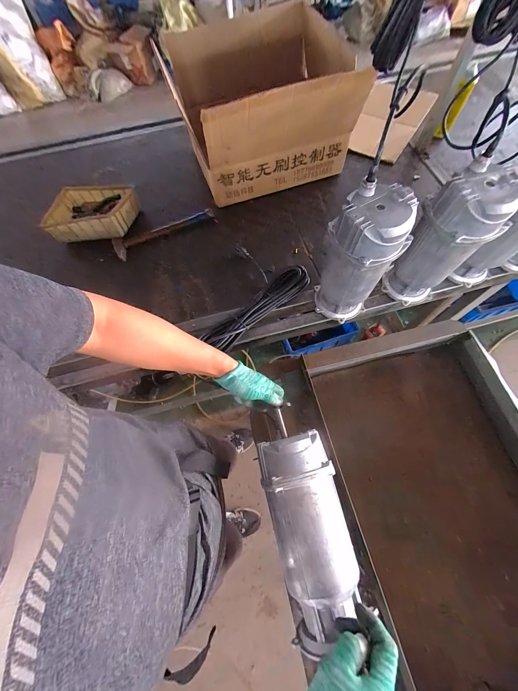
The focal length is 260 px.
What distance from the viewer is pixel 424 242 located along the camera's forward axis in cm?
52.3

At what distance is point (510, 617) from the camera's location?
1.773 feet

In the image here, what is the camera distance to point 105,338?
1.239 ft

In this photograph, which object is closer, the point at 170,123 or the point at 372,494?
the point at 372,494

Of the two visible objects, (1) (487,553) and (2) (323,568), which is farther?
(1) (487,553)

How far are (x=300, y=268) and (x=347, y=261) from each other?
0.680ft

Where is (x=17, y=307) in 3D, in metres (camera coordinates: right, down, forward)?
(-0.238, -0.037, 0.253)

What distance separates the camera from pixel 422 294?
26.25 inches

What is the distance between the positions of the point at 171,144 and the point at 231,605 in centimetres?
191.5

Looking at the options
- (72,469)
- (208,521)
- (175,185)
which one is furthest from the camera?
(175,185)

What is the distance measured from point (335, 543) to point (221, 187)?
37.01 inches

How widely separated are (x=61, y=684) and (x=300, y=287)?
665 millimetres

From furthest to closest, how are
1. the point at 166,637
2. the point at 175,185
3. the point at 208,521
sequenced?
the point at 175,185
the point at 208,521
the point at 166,637

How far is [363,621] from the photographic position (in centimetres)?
32.9

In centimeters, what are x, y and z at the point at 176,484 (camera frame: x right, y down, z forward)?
(-10.7, 18.1, 33.5)

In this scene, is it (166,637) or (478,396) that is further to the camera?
(478,396)

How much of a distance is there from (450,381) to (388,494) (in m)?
0.329

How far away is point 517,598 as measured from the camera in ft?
1.791

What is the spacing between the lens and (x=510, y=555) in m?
0.569

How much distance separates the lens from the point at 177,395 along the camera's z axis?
140.3 centimetres

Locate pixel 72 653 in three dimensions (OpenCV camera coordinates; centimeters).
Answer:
(-12.3, 20.2, 16.9)

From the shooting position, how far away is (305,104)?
64.2cm

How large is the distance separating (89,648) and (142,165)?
4.166 ft
